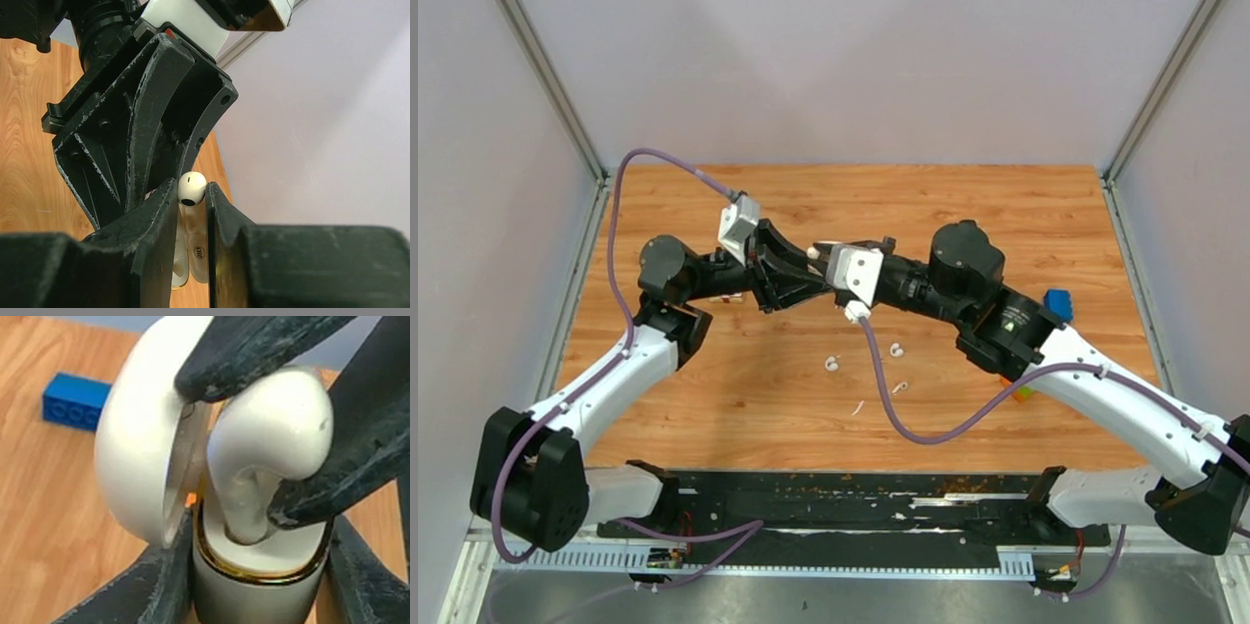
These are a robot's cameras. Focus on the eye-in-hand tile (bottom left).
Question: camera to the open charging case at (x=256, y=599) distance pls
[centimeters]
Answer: It's roughly 10.7 centimeters from the lens.

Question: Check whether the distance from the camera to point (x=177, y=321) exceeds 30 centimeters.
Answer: no

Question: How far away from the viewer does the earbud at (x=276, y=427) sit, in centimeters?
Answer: Somewhere near 8.8 centimeters.

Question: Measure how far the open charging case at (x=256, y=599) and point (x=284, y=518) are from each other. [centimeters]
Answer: It comes to 1.4 centimeters.

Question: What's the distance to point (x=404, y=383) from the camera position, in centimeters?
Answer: Its depth is about 10.3 centimeters.

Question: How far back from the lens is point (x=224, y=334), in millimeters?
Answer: Maybe 97 millimeters.

